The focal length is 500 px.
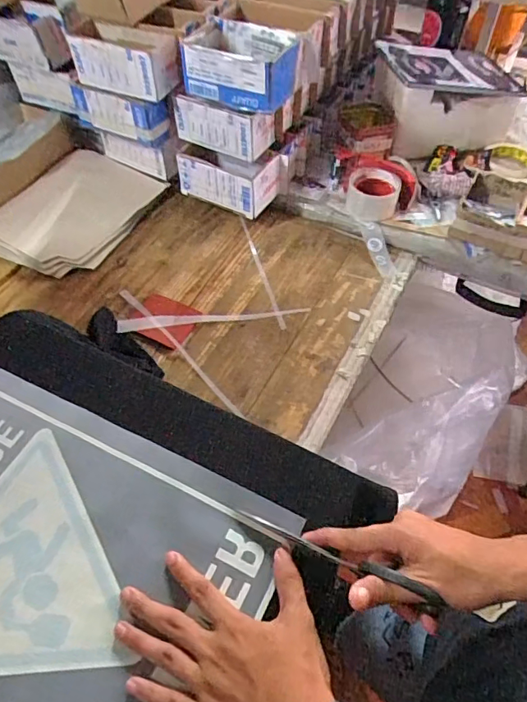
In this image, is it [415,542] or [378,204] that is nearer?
[415,542]

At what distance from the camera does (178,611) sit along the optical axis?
1.336 ft

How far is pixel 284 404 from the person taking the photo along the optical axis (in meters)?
0.672

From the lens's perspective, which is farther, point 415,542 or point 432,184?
point 432,184

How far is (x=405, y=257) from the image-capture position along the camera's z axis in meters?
0.833

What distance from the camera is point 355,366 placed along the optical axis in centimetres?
70.8

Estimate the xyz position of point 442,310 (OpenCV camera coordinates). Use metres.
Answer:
(0.374, -0.085, 1.053)

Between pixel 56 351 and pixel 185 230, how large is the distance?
0.396 m

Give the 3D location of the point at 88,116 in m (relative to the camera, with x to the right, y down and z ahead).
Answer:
(-0.303, -0.407, 0.871)

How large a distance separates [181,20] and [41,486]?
74.4 cm

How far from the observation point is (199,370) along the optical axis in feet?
2.328

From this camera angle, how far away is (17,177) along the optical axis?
3.022 feet

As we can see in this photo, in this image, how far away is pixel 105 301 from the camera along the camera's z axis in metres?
0.792

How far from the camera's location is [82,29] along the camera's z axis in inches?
32.99

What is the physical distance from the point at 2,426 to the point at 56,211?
48.2 centimetres

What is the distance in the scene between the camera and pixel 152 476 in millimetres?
481

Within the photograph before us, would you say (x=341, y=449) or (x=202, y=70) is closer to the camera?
(x=202, y=70)

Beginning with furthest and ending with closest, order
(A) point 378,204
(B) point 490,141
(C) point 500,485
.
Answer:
(C) point 500,485 > (B) point 490,141 > (A) point 378,204

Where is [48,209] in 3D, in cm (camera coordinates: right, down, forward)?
(-37.8, -24.8, 88.2)

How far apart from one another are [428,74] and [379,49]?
95 mm

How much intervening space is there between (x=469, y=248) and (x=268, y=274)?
32.1 centimetres

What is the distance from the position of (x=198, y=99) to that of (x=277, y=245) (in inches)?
10.18

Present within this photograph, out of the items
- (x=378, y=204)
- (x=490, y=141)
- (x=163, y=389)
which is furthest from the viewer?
(x=490, y=141)
